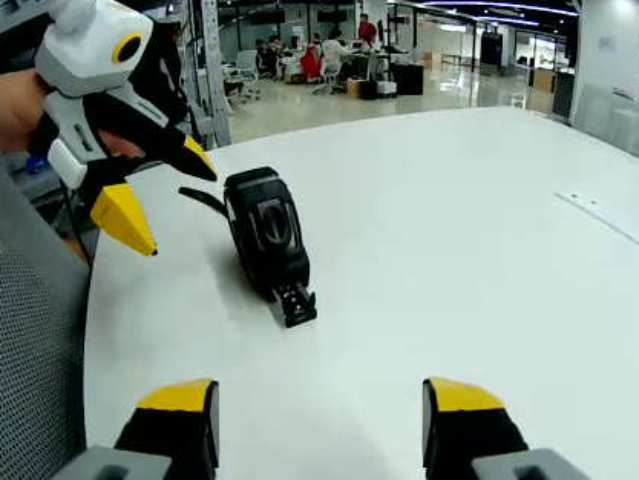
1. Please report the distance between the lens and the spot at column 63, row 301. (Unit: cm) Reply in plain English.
The spot at column 63, row 301 is at a depth of 22 cm.
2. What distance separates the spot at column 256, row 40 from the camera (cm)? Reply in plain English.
The range from the camera to the spot at column 256, row 40 is 508 cm.
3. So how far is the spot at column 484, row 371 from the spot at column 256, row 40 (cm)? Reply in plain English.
Between the spot at column 484, row 371 and the spot at column 256, row 40, the distance is 630 cm.
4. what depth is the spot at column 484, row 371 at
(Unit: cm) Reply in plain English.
The depth of the spot at column 484, row 371 is 18 cm.
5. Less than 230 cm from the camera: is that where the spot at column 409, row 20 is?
no
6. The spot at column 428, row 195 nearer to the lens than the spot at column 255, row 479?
no
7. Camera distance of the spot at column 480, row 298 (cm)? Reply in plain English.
The depth at the spot at column 480, row 298 is 23 cm.
